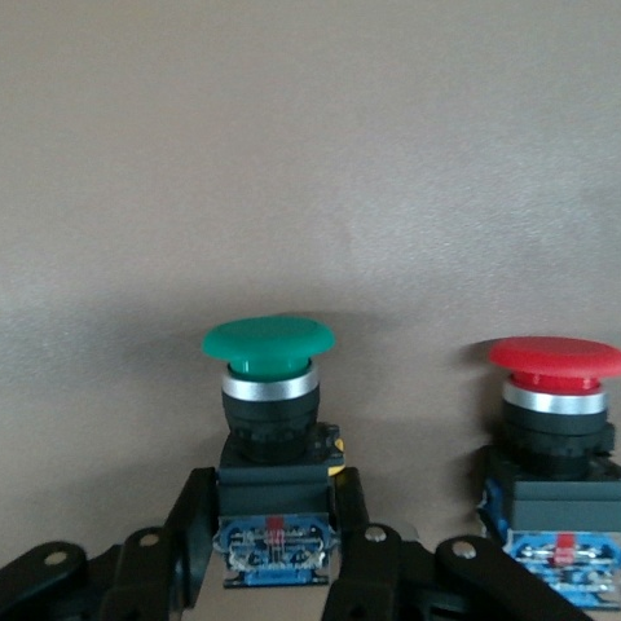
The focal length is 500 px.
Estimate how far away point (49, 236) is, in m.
0.175
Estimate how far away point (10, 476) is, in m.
0.181
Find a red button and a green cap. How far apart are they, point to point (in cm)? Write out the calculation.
Red button: at (555, 365), depth ≈ 14.4 cm
Green cap: at (265, 348), depth ≈ 14.3 cm
Gap in the image plane ≈ 8.4 cm
Depth gap = 14.4 − 14.3 = 0.1 cm
Total distance = √(gap in the image plane² + depth gap²) = √(8.4² + 0.1²) = 8.4 cm
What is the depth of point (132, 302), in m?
0.175
